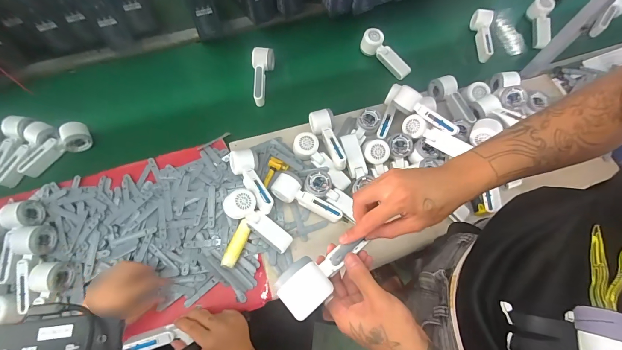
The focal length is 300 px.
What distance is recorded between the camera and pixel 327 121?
0.73 meters

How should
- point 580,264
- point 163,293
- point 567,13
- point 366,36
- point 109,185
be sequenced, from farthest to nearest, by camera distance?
point 567,13
point 366,36
point 109,185
point 163,293
point 580,264

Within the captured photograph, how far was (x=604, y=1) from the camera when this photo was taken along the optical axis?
2.043 ft

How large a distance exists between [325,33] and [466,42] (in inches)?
17.19

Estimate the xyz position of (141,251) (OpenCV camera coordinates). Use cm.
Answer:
(-36.7, 16.6, 64.6)

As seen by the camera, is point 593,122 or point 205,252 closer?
point 593,122

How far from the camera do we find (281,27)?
91.6cm

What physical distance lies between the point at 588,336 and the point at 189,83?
88.8 cm

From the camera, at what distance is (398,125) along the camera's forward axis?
74.7 centimetres

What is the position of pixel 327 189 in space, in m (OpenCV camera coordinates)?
(0.036, 0.033, 0.665)

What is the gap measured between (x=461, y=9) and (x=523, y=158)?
0.90 metres

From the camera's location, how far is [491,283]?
36.8 centimetres

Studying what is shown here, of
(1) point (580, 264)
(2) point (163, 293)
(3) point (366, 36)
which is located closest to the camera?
(1) point (580, 264)

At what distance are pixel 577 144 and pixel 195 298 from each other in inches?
27.05

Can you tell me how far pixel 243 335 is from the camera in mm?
571

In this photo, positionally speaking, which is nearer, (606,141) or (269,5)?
(606,141)

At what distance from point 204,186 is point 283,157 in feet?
0.64

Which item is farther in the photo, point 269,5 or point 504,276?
point 269,5

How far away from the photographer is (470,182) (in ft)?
1.16

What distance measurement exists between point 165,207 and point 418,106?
62.6cm

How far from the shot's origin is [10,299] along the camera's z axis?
58.6 centimetres

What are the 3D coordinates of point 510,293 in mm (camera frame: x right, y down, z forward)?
(228, 135, 341)

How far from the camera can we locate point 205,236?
0.66m
